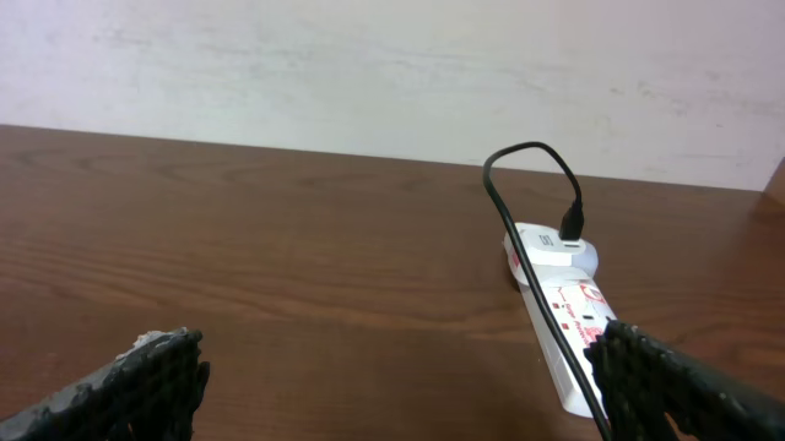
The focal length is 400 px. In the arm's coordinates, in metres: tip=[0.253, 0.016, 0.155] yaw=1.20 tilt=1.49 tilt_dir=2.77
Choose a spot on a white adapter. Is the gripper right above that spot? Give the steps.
White adapter: at (562, 259)
Going straight down, the gripper lands: below the picture
Error right in the picture ≈ 0.161 m
Error up in the picture ≈ 0.231 m
Picture right, in the arm's axes = (cos(yaw), sin(yaw)) = (cos(1.20), sin(1.20)) = (0.362, 0.932)
Picture up, in the arm's axes = (-sin(yaw), cos(yaw)) = (-0.932, 0.362)
Move = error right × picture right + error up × picture up = 0.161 × (0.362, 0.932) + 0.231 × (-0.932, 0.362) = (-0.157, 0.234) m
Goal = tip + move = (0.253, 0.016) + (-0.157, 0.234) = (0.096, 0.250) m
Length of the move = √((-0.157)² + 0.234²) = 0.282 m
Lined up (within 0.02 m)? 0.282 ≥ 0.02, so no
